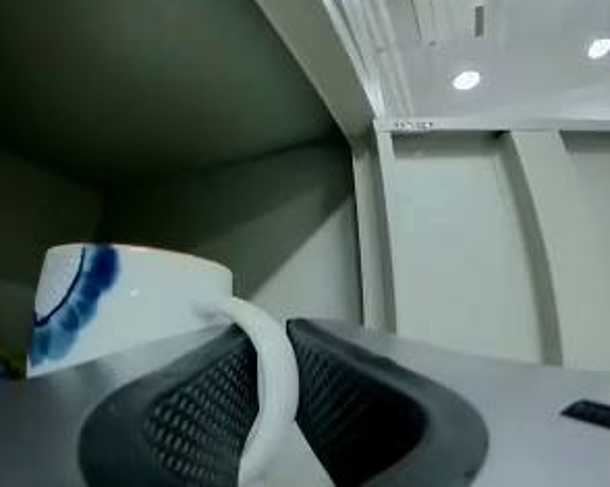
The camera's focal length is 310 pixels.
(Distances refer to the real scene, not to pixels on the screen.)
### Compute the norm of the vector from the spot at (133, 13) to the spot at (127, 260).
Estimated: 12.3 cm.

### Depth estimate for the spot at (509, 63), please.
Close to 450.1 cm.

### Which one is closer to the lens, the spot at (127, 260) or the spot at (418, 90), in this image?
The spot at (127, 260) is the nearer one.

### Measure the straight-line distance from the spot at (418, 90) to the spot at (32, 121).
Best guess: 628.9 cm.

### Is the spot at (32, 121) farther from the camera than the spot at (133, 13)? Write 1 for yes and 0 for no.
1

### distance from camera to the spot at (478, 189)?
Looks like 20.4 cm.

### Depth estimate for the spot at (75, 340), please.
Somewhere near 9.2 cm.

